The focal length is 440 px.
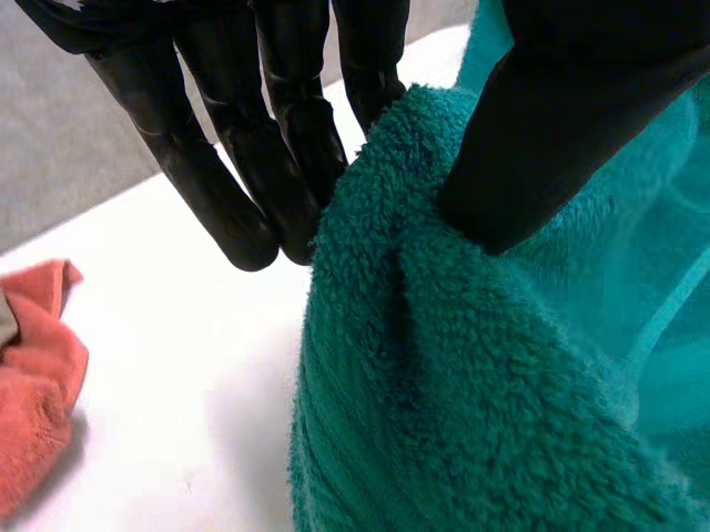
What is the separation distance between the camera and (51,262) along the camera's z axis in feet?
1.423

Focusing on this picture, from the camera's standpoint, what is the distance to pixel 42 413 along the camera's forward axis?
24.7 cm
